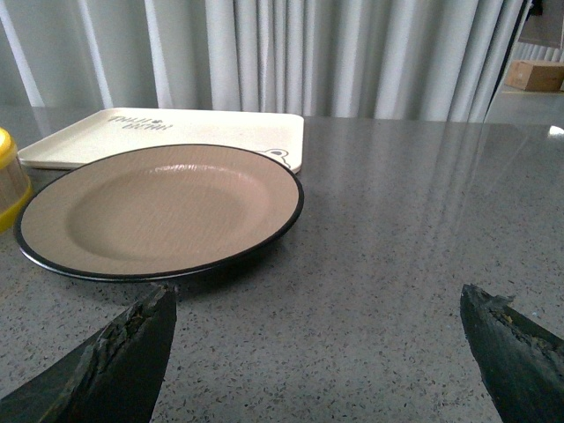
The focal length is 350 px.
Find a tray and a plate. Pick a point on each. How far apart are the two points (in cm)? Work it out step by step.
Tray: pixel (115, 131), depth ≈ 59.8 cm
Plate: pixel (163, 211), depth ≈ 32.7 cm
Difference in the image plane ≈ 22.6 cm
Depth difference = 59.8 − 32.7 = 27.1 cm
Distance = √(difference in the image plane² + depth difference²) = √(22.6² + 27.1²) = 35.3 cm
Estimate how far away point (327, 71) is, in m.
0.691
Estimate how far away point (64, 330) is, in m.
0.231
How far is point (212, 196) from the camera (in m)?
0.350
